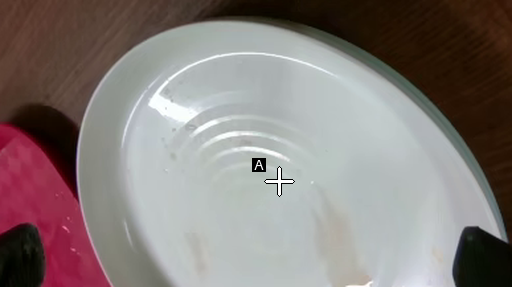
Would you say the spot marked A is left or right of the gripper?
right

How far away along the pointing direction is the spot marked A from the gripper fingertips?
roughly 8.0 centimeters

